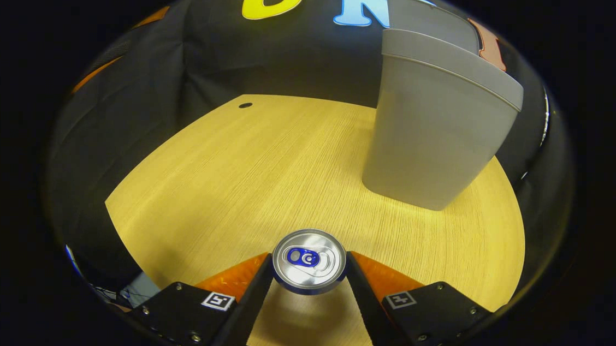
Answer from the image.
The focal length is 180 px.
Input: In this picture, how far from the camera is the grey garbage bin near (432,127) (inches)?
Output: 6.3 inches
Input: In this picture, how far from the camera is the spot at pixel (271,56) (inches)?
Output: 19.8 inches
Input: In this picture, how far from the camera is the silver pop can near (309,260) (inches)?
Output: 4.6 inches
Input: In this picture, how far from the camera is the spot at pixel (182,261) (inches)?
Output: 6.6 inches
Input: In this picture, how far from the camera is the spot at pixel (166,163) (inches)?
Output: 12.8 inches
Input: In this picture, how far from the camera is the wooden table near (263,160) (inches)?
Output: 12.8 inches
